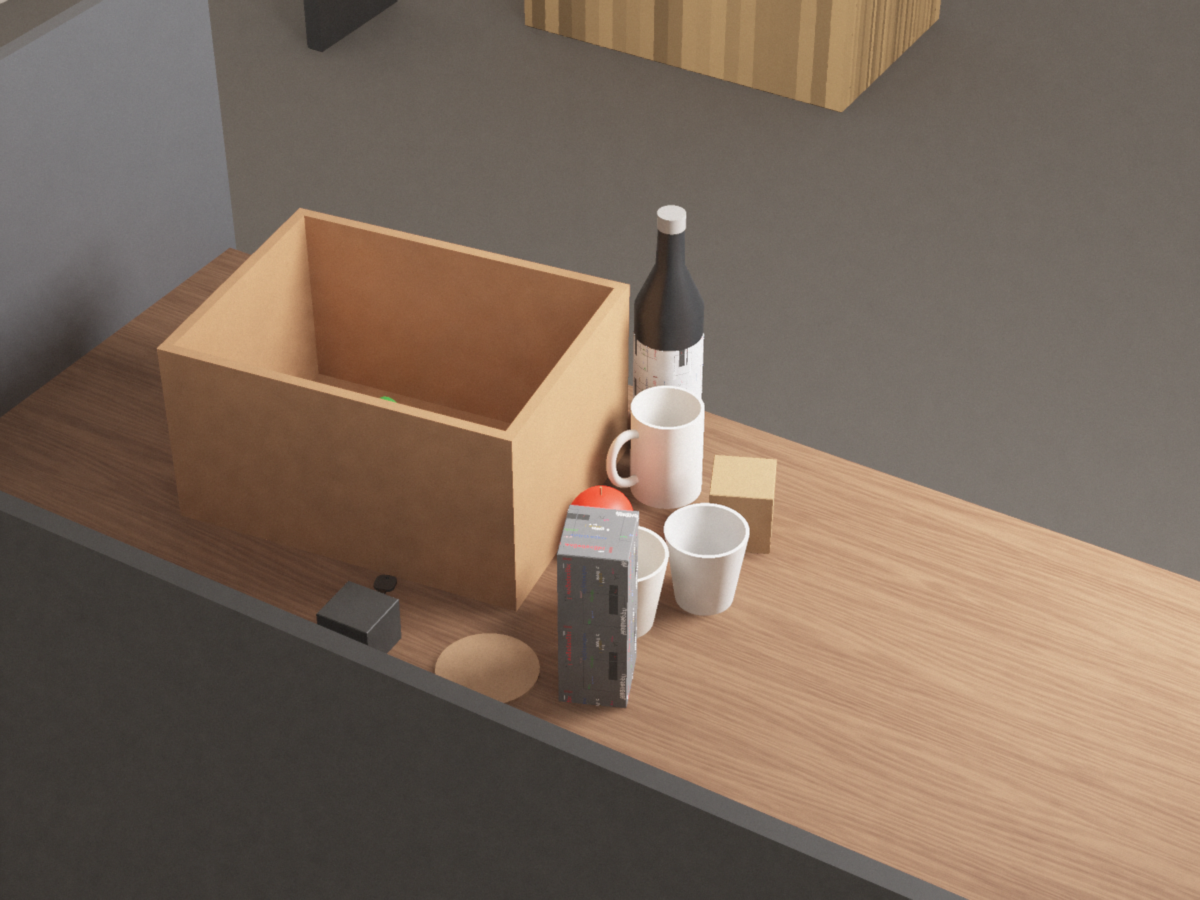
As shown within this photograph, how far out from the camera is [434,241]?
243.6 centimetres

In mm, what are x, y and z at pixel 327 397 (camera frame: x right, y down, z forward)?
(-272, -52, 2214)

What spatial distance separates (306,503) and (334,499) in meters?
0.04

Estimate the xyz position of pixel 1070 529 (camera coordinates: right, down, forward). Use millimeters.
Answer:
(768, 130, 3620)

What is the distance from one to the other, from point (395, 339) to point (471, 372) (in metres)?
0.10

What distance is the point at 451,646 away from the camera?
223.4 centimetres

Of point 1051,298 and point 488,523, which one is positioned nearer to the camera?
point 488,523

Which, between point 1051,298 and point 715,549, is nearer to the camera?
point 715,549

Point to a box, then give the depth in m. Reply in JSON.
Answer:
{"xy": [747, 495], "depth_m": 2.314}

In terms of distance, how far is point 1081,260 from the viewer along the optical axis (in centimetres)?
426.5

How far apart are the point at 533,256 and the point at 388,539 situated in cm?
203.1

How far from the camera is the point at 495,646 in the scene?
223.4 cm

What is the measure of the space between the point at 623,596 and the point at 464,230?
2.35 meters

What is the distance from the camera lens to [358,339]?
255.3 centimetres

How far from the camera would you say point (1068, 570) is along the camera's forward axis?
2.34 metres

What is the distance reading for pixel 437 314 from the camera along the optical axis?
248.4 centimetres

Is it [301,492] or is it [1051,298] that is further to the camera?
[1051,298]

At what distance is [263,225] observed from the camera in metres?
4.36
